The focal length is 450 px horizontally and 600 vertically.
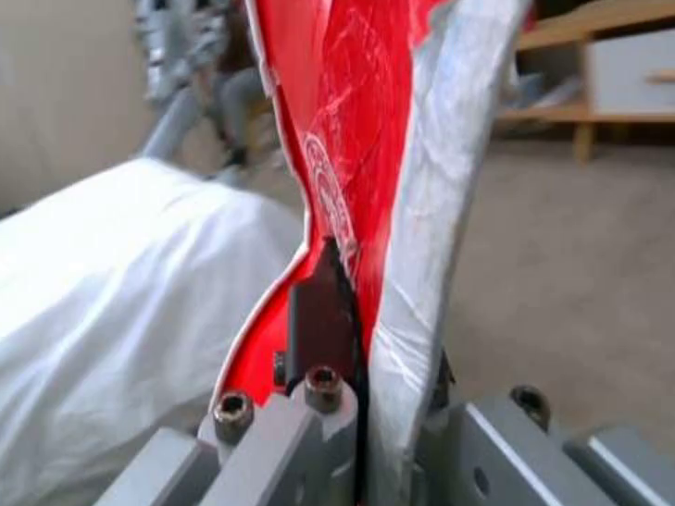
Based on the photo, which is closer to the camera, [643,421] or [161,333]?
[161,333]

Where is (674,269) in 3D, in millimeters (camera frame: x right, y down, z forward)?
(803, 31, 1130)

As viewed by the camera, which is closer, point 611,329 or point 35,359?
point 35,359

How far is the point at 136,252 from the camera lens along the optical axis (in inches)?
23.92

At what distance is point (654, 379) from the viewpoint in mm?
910

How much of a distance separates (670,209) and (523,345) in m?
0.58

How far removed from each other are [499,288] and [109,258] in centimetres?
104.7

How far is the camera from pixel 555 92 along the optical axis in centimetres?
180.0

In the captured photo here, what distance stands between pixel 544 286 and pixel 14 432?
3.945ft

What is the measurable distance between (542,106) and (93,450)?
174.6 centimetres

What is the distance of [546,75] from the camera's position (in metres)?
1.82

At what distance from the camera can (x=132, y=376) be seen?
0.55m

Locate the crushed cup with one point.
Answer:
[361, 121]

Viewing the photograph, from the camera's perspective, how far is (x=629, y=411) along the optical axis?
0.87m

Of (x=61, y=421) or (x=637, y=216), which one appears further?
(x=637, y=216)

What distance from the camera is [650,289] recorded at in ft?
3.63

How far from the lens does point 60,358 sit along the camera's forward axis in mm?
544

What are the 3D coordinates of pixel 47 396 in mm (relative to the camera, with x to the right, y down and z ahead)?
(-358, 133, 529)
